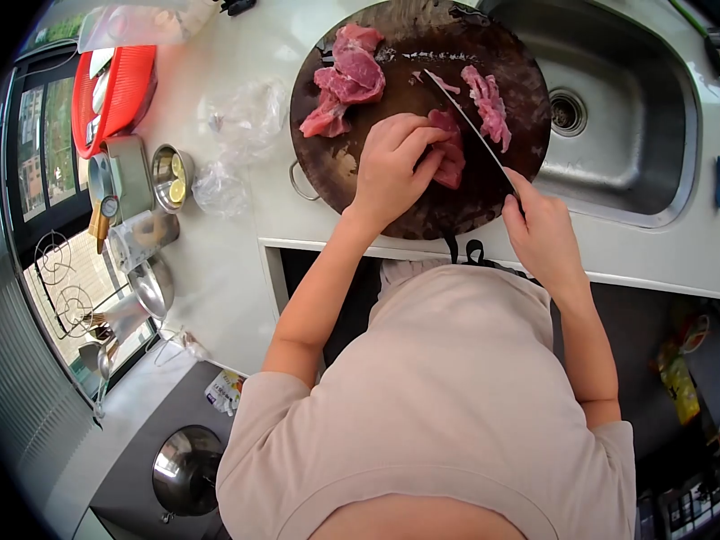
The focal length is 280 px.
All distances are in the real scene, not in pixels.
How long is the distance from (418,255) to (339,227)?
0.153 meters

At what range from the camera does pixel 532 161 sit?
267 mm

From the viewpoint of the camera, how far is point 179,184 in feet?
1.610

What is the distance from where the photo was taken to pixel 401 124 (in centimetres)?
24.0

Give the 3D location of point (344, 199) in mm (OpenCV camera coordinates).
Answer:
(-22, -97, 373)

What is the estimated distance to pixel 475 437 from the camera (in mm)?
142

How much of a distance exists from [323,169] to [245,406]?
0.308 meters

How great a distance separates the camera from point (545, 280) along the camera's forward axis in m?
0.216

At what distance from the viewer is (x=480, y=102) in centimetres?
25.0

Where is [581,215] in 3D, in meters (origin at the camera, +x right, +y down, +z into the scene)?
(0.324, -0.082, 0.305)

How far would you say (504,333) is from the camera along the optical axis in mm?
219

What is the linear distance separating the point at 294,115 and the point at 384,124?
155mm

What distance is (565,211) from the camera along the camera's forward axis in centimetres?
20.3

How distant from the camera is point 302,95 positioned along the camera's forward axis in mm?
315

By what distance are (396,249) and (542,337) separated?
0.260 meters

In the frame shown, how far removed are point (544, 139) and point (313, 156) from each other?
0.301 meters

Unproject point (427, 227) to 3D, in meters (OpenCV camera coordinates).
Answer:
(0.089, -0.056, 0.354)
